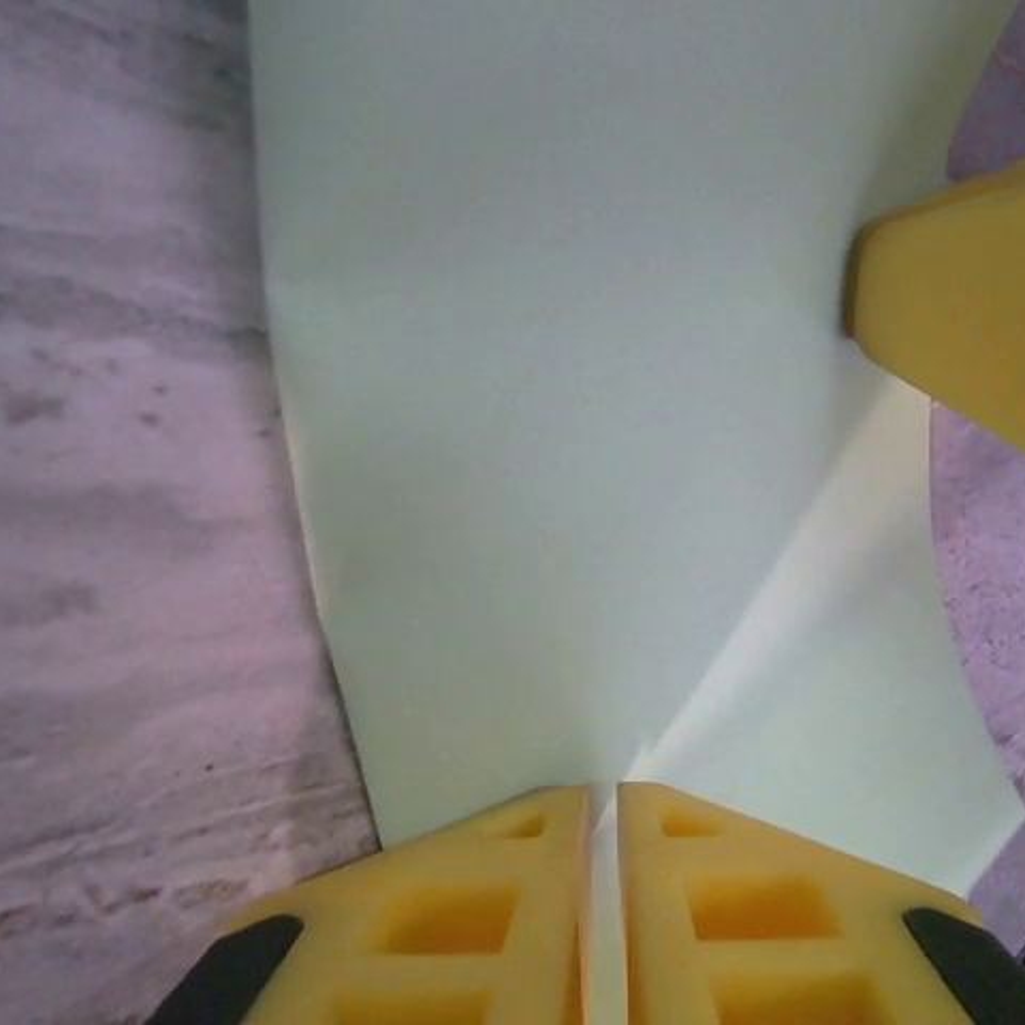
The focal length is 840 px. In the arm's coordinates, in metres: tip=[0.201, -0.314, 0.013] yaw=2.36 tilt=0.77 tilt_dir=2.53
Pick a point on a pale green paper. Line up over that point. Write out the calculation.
Pale green paper: at (611, 492)
Where the gripper would land: (581, 819)
Error right in the picture: about 0.004 m
Error up in the picture: about 0.037 m
Picture right, in the arm's axes = (cos(yaw), sin(yaw)) = (cos(2.36), sin(2.36)) = (-0.710, 0.704)
Picture up, in the arm's axes = (-sin(yaw), cos(yaw)) = (-0.704, -0.710)
Move = error right * picture right + error up * picture up = 0.004 * (-0.710, 0.704) + 0.037 * (-0.704, -0.710) = (-0.029, -0.023) m
Goal = tip + move = (0.201, -0.314) + (-0.029, -0.023) = (0.172, -0.337) m
Distance to move = sqrt((-0.029)^2 + (-0.023)^2) = 0.037 m
Lined up already (within 0.02 m)? 0.037 >= 0.02, so no
